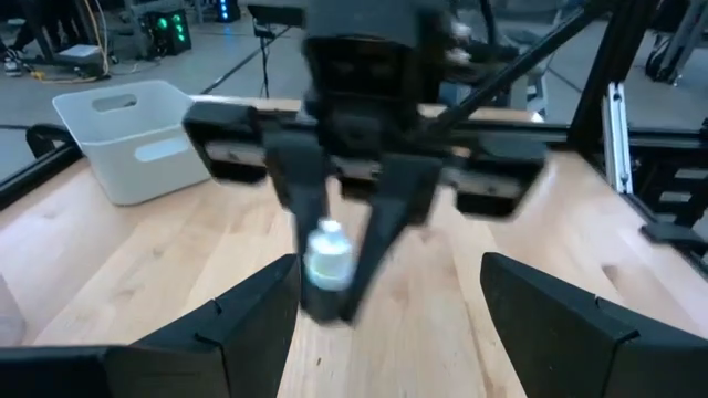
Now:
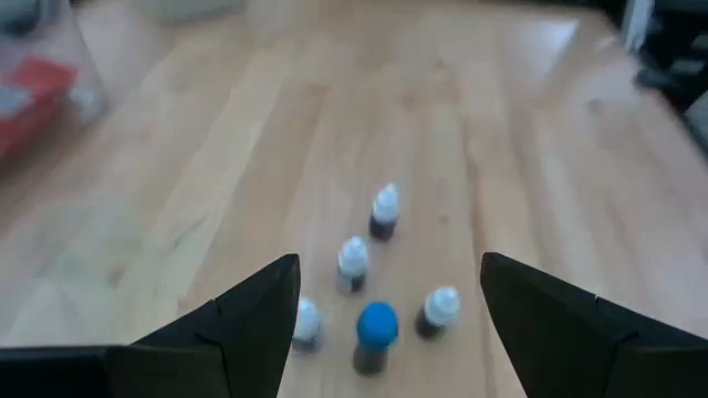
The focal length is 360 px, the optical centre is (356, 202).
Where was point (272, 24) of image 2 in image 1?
[245, 197]
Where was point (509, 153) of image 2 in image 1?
hidden
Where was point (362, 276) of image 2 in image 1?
out of view
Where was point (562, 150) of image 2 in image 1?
hidden
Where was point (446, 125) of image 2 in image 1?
[450, 319]
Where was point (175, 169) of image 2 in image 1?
out of view
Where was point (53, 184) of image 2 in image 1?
out of view
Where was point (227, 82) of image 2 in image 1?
[187, 280]
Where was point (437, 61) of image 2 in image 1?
[426, 228]
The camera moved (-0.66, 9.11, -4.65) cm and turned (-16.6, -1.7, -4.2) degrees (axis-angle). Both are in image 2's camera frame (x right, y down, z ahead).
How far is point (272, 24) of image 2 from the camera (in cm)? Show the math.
Same point in image 1: (245, 197)
Lens distortion: small
With the camera's turn undone = (245, 197) rotated by (16.6, 1.7, 4.2) degrees = (256, 82)
Parallax in y = 82 - 24 = 58 px
Pixels from centre = 82 - 202 = -120 px
Depth = (focal length * move down - pixels from centre * move ahead) / parallax = (360 * 9.11 - (-120) * (-4.65)) / 58 = (3279.6 - 558) / 58 = 2721.6 / 58 = 46.9 cm
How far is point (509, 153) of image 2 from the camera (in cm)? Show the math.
Same point in image 1: hidden, so can't triangulate
Depth: about 33.6 cm
